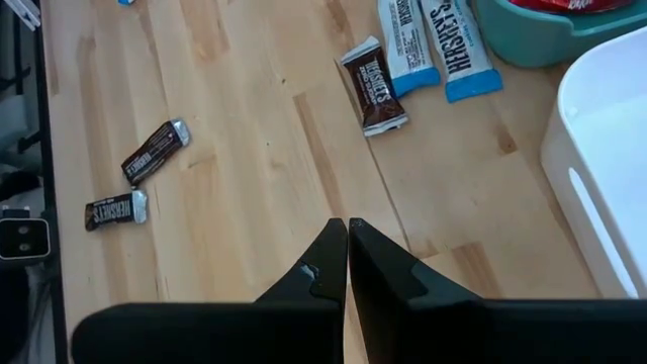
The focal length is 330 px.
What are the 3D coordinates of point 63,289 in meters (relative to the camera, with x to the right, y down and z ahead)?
(-0.279, 0.118, 0.353)

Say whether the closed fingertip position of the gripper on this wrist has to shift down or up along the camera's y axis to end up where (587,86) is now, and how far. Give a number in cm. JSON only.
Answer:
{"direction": "up", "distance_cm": 6.3}

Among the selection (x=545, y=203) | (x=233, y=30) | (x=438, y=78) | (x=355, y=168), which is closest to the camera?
(x=545, y=203)

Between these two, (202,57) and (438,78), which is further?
(202,57)

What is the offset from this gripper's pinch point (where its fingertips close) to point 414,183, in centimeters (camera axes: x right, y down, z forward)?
(5.3, -1.7, 11.8)

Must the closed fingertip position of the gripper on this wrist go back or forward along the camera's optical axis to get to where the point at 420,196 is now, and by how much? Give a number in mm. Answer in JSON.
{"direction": "forward", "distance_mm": 115}

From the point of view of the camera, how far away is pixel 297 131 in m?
0.270

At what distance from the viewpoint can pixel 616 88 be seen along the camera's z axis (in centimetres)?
16.9

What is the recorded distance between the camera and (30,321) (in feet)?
1.190

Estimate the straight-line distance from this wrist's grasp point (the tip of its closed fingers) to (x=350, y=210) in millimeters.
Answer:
133

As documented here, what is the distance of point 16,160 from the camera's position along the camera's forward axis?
0.424 m

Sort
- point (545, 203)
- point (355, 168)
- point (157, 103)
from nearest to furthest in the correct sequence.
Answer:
point (545, 203) < point (355, 168) < point (157, 103)

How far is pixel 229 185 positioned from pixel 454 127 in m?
0.186

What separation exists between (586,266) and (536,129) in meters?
0.083

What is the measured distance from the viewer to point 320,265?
0.073m

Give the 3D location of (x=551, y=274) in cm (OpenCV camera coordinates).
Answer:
(13.2, 5.4, 18.8)

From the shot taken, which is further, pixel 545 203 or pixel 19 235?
pixel 19 235

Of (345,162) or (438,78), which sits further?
(345,162)

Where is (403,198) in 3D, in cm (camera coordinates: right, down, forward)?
(5.6, 1.2, 22.8)

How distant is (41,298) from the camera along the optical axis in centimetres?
36.1

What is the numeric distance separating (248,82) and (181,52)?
0.099 metres

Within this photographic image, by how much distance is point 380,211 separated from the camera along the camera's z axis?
0.764 ft

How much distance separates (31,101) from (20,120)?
3.1 cm

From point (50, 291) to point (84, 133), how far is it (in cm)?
17.8

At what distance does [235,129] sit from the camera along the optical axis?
0.295 m

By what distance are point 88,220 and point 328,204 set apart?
0.261 meters

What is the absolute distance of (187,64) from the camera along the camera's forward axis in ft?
1.090
